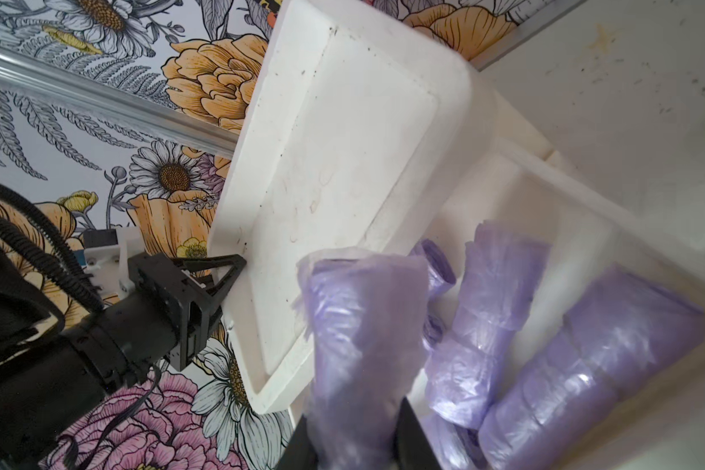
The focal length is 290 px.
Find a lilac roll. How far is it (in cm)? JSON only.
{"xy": [631, 327], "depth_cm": 11.2}
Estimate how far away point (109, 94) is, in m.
0.474
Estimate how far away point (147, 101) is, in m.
0.499
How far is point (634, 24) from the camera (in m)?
0.277
